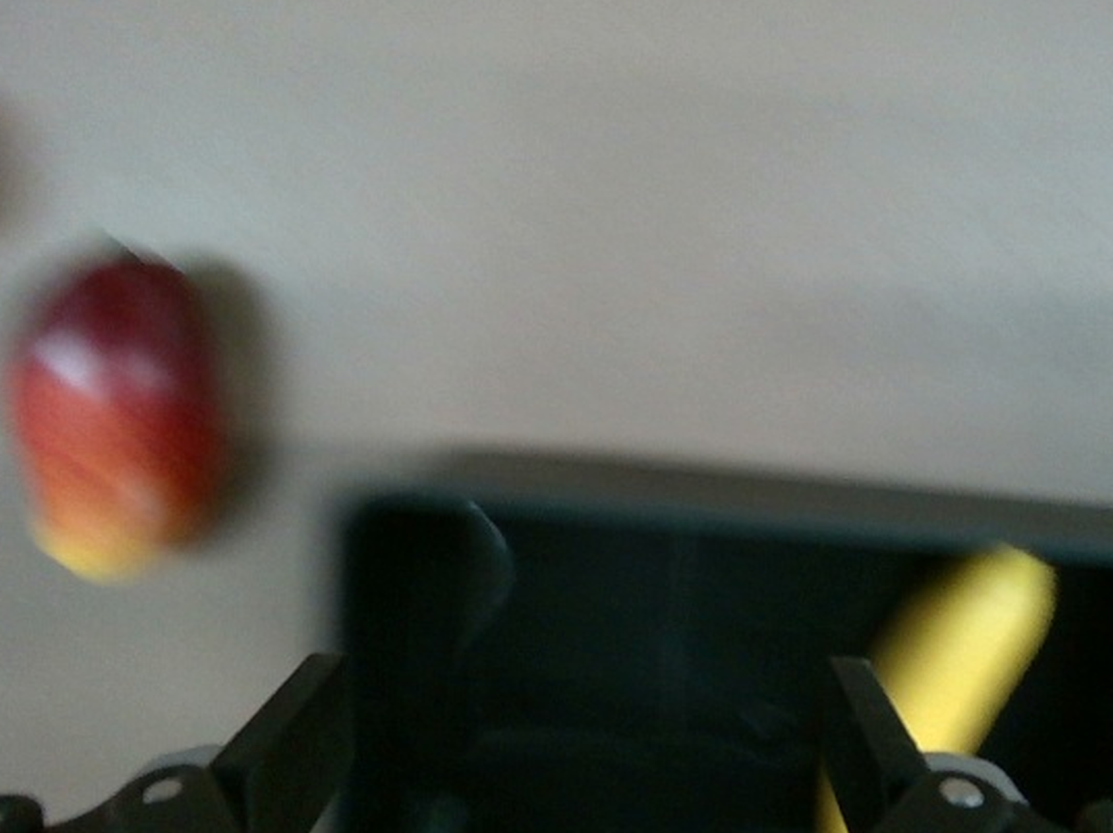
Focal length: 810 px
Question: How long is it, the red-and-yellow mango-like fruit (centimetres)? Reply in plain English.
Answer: The maximum extent of the red-and-yellow mango-like fruit is roughly 10.5cm.

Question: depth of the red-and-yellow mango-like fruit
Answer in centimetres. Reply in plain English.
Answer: The depth of the red-and-yellow mango-like fruit is 26.4cm.

